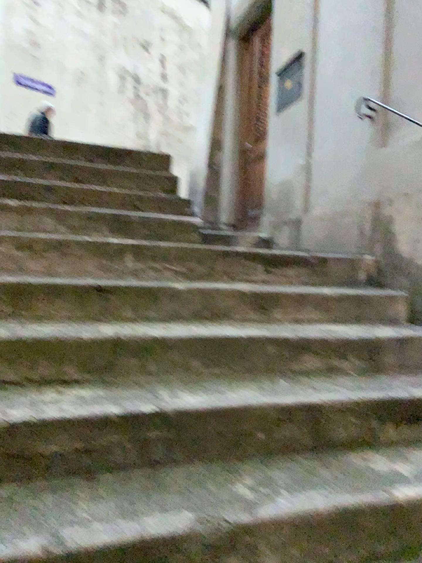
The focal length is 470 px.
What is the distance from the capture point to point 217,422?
1.38 m

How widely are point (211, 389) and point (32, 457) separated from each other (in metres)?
0.56

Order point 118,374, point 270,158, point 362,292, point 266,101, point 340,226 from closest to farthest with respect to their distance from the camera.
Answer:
1. point 118,374
2. point 362,292
3. point 340,226
4. point 270,158
5. point 266,101

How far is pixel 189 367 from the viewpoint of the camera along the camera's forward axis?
1682 mm

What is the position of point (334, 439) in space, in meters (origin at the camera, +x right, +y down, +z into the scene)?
(0.39, 0.51, 1.46)

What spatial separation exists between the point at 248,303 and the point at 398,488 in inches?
35.3

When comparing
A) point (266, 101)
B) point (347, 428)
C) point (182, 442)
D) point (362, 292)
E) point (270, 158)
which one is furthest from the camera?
point (266, 101)

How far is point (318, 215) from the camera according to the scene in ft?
10.5

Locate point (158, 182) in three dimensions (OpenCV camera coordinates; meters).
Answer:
(-0.34, -0.61, 3.05)

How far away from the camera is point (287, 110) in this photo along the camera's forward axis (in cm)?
362

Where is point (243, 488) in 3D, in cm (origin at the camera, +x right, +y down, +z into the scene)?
(8, 52, 115)

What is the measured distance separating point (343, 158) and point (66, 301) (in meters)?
2.09

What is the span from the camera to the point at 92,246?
210 cm

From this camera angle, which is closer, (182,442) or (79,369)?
(182,442)

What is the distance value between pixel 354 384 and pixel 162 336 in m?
0.74

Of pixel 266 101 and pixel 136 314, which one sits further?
pixel 266 101

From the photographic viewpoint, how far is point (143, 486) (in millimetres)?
1108

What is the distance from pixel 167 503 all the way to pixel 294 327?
3.24 feet

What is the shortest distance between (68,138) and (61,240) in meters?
1.54

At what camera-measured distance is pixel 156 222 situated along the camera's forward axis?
2465mm

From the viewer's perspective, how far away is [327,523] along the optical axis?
1.15m

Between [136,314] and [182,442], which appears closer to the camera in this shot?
[182,442]

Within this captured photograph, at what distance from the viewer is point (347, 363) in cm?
194
